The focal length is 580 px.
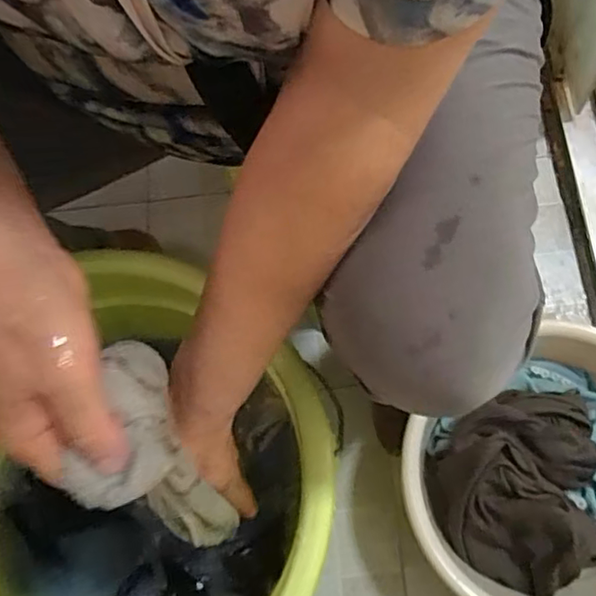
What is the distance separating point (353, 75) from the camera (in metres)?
0.256

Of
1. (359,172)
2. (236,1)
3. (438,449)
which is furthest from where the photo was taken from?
(438,449)

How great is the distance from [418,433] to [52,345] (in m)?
0.419

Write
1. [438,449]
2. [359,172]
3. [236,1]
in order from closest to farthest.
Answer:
[236,1], [359,172], [438,449]

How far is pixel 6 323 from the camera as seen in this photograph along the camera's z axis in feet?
0.868

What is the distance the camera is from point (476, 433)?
0.582 meters

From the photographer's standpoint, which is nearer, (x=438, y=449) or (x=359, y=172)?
(x=359, y=172)

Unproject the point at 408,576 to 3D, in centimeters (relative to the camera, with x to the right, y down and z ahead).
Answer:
(13.4, 33.0, 66.5)

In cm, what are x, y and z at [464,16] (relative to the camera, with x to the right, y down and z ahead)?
(6.7, -11.1, 22.6)

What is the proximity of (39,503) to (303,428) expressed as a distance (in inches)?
11.49

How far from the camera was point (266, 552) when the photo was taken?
539 mm

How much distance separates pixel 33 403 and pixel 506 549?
1.673ft

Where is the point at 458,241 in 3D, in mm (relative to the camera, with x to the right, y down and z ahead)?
(80, -28, 276)

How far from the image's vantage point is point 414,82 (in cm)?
25.4

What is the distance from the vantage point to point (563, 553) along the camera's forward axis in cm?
52.3

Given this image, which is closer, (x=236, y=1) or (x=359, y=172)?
(x=236, y=1)

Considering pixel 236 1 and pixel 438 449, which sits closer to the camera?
pixel 236 1

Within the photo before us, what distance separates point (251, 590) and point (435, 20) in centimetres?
49.1

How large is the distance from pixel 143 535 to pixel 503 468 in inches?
13.85

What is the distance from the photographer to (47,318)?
0.272 metres

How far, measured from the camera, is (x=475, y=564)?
60.2cm

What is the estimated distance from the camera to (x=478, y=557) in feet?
1.970

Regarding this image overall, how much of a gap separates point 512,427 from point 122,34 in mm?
498
